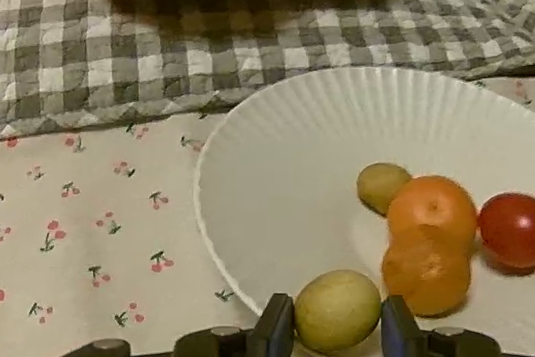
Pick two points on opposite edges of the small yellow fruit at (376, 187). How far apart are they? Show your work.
Actual size ≈ 2.4 cm
Edge pixels: (365, 203), (393, 164)
Apparent size = sqrt((393 - 365)^2 + (203 - 164)^2) = 48 px
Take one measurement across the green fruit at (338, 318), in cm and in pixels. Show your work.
Actual size ≈ 2.3 cm
Edge pixels: (338, 270), (338, 350)
Apparent size = 350 - 270 = 80 px
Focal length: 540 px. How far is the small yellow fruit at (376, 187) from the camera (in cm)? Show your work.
Distance from the camera = focal length * actual size / apparent size = 540 * 2.4 / 48 = 27.0 cm
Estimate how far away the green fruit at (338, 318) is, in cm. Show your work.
Distance from the camera = focal length * actual size / apparent size = 540 * 2.3 / 80 = 15.5 cm
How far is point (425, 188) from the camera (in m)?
0.238
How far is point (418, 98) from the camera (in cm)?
31.0
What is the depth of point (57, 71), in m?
0.281
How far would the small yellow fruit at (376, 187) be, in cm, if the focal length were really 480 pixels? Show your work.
Distance from the camera = focal length * actual size / apparent size = 480 * 2.4 / 48 = 24.0 cm
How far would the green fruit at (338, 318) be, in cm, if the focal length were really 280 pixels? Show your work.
Distance from the camera = focal length * actual size / apparent size = 280 * 2.3 / 80 = 8.1 cm
